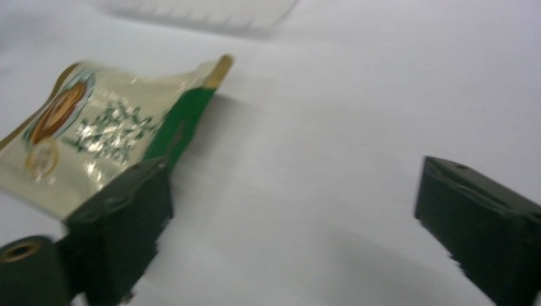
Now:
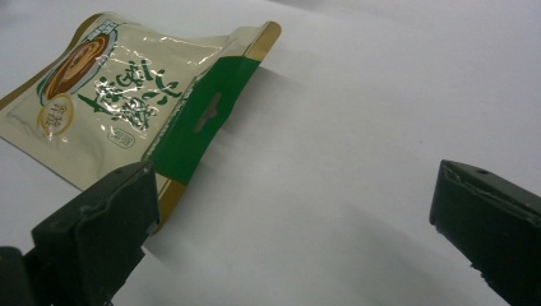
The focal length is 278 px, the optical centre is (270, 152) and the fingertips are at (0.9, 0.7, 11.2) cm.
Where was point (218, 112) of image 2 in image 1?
[184, 137]
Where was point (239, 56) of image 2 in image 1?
[198, 87]
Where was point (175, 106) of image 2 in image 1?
[150, 138]
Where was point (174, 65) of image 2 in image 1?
[147, 103]
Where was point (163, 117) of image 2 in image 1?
[140, 150]
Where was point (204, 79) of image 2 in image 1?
[172, 111]
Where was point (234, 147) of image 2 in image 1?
[204, 168]
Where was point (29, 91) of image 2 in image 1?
[16, 140]
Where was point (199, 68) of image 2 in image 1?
[169, 102]
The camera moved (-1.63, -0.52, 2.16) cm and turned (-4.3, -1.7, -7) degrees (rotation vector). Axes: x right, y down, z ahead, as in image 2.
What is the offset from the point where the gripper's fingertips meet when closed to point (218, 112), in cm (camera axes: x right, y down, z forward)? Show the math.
In image 1: (184, 137)
Lens distortion: small
With the camera's turn undone = (184, 137) rotated by (4.3, 1.7, 7) degrees = (196, 106)
Shift in x = 196 − 218 = -22 px
Pixels from centre = 196 − 270 = -74 px
Depth = (focal length × move right − pixels from centre × move ahead) / shift = (278 × (-1.63) − (-74) × 2.16) / (-22) = (-453.14 − (-159.84)) / (-22) = -293.3 / (-22) = 13.3 cm
Right of the camera = (x − centre x) × depth / focal length = (218 − 270) × 13.3 / 278 = -2.5 cm
Down from the camera = (y − centre y) × depth / focal length = (112 − 152) × 13.3 / 278 = -1.9 cm
Offset = (right, down, depth) − fingertips = (-2.5, -1.9, 13.3) − (0.9, 0.7, 11.2) = (-3.4, -2.6, 2.1) cm
Between the fingers? no
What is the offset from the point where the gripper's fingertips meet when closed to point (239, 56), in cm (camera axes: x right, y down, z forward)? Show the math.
In image 1: (198, 87)
Lens distortion: small
With the camera's turn undone = (198, 87) rotated by (4.3, 1.7, 7) degrees = (215, 57)
Shift in x = 215 − 239 = -24 px
Pixels from centre = 215 − 270 = -55 px
Depth = (focal length × move right − pixels from centre × move ahead) / shift = (278 × (-1.63) − (-55) × 2.16) / (-24) = (-453.14 − (-118.8)) / (-24) = -334.34 / (-24) = 13.9 cm
Right of the camera = (x − centre x) × depth / focal length = (239 − 270) × 13.9 / 278 = -1.6 cm
Down from the camera = (y − centre y) × depth / focal length = (56 − 152) × 13.9 / 278 = -4.8 cm
Offset = (right, down, depth) − fingertips = (-1.6, -4.8, 13.9) − (0.9, 0.7, 11.2) = (-2.5, -5.5, 2.7) cm
Between the fingers? no
